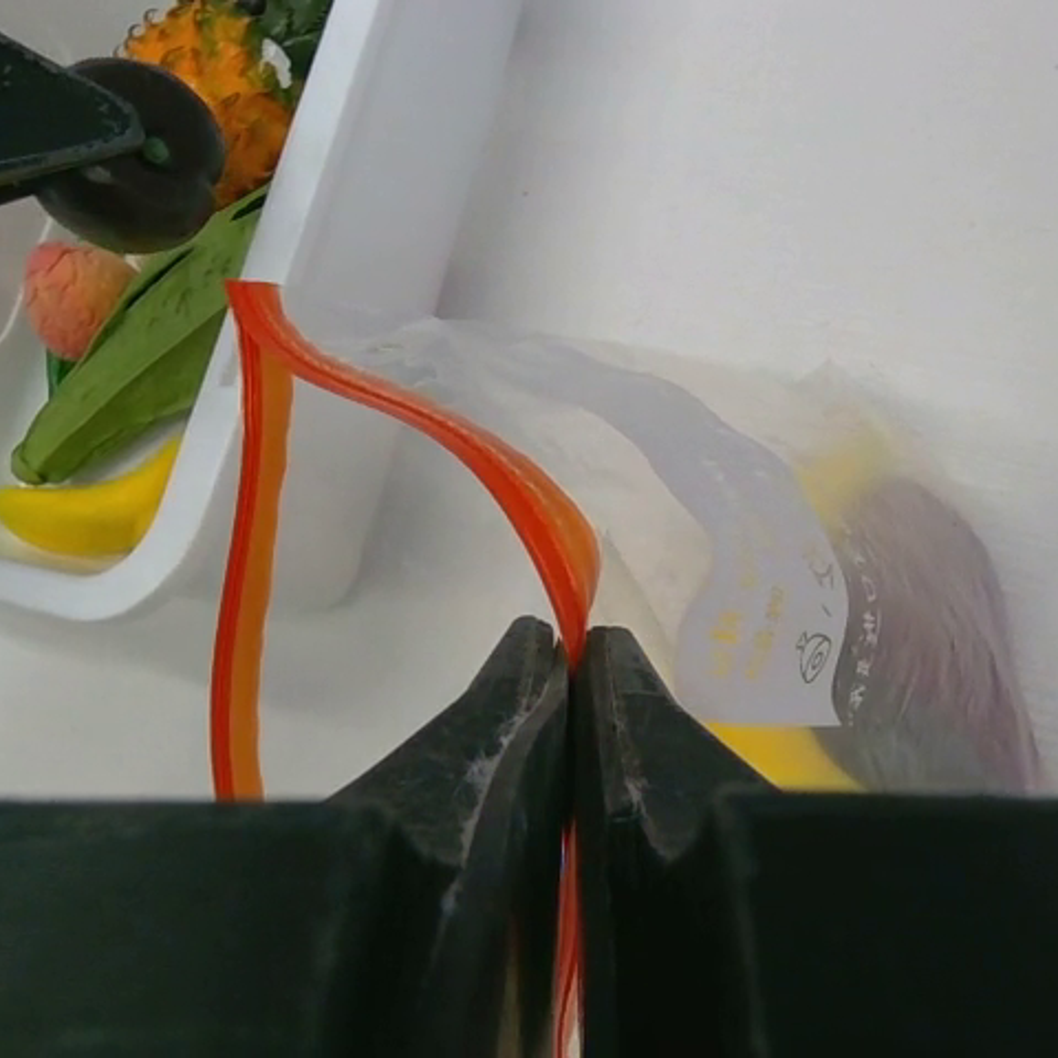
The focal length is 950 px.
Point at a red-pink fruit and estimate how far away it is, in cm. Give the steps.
Pixel: (78, 276)
Edges: (26, 269), (107, 318)
Size in pixels = √((107 - 26)² + (318 - 269)²) = 95 px
True size ≈ 5.1 cm
Depth = focal length × true size / size in pixels = 950 × 5.1 / 95 = 51.0 cm
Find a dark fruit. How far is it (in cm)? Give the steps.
Pixel: (131, 203)
Edges: (112, 250), (160, 69)
Size in pixels = √((160 - 112)² + (250 - 69)²) = 187 px
True size ≈ 6.0 cm
Depth = focal length × true size / size in pixels = 950 × 6.0 / 187 = 30.5 cm
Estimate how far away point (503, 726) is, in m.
0.10
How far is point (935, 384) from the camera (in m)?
0.39
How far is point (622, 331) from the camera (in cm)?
44.6
